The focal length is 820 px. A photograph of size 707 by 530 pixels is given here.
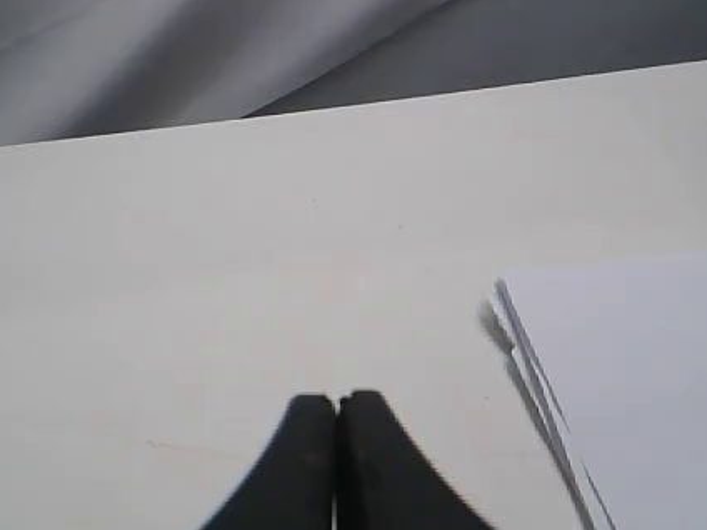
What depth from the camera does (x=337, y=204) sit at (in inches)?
21.66

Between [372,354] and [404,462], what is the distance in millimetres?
321

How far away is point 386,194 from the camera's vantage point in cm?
55.7

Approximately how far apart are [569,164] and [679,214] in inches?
3.60

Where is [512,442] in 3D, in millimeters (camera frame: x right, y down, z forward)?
(69, 77, 359)

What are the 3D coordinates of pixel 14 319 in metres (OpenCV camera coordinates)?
(-0.192, 0.031, 0.461)

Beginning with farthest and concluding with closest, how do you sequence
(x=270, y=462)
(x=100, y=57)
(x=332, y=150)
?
(x=100, y=57) → (x=332, y=150) → (x=270, y=462)

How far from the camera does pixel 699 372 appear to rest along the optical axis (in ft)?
1.254

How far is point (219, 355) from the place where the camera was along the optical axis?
16.59 inches

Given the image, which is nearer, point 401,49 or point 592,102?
point 592,102

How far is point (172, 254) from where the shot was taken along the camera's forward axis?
50.8 cm

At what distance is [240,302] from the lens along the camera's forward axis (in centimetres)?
46.1

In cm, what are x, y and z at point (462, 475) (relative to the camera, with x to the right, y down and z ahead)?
(4.5, 8.8, 34.4)

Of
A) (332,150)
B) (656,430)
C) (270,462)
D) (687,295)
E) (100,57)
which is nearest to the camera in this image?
(270,462)

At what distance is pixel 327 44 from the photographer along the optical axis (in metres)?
0.868

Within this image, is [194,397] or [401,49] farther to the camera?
[401,49]

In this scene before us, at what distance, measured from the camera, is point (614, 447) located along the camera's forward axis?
349 millimetres

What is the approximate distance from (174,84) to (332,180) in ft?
1.095

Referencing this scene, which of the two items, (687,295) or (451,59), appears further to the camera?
(451,59)

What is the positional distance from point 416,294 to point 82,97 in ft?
1.648

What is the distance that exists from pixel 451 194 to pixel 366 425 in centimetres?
45.6

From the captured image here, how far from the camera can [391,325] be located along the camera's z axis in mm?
434

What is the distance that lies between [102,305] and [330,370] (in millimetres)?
149
